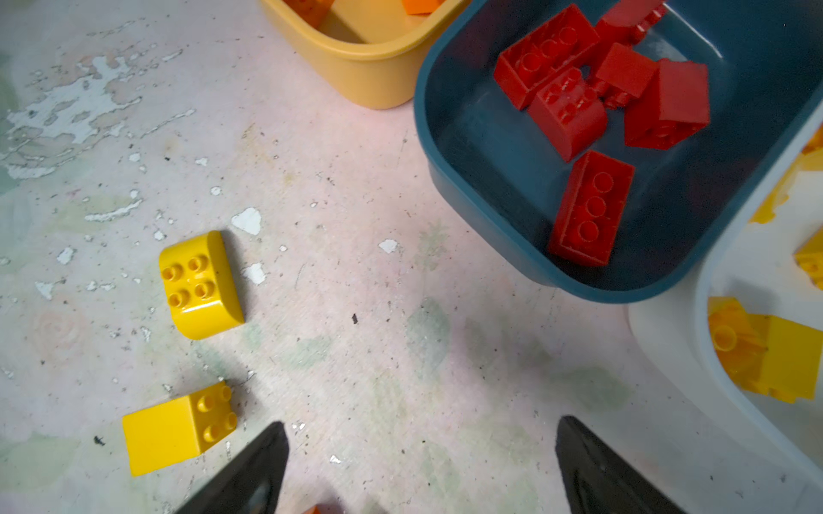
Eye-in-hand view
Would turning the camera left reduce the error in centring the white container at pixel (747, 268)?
no
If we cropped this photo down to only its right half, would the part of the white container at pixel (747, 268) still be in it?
yes
